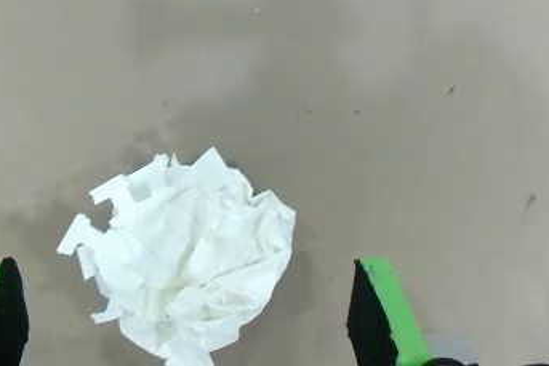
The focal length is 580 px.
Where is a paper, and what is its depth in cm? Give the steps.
Pixel: (188, 261)
Edge pixels: (120, 325), (238, 169)
Span in pixels = √((238 - 120)² + (325 - 169)²) = 196 px
Physical span ≈ 5.0 cm
Distance = focal length · physical span / span in pixels = 580 · 5.0 / 196 = 14.8 cm
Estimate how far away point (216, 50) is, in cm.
15.3
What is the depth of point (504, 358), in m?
0.161
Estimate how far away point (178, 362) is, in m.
0.130
